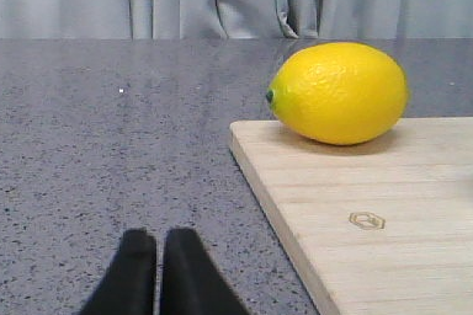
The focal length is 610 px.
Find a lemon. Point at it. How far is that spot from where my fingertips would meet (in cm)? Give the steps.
Where the fingertips would meet: at (158, 271), depth ≈ 11.6 cm
Lemon: at (336, 92), depth ≈ 35.4 cm
Ahead = object depth - fingertip depth = 35.4 - 11.6 = 23.8 cm
Right of the fingertips ≈ 10.3 cm
Down from the fingertips ≈ -3.7 cm
Straight-line distance = √(ahead² + right² + down²) = √(23.8² + 10.3² + (-3.7)²) = 26.2 cm
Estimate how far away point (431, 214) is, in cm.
30.8
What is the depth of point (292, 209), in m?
0.308
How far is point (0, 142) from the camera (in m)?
0.430
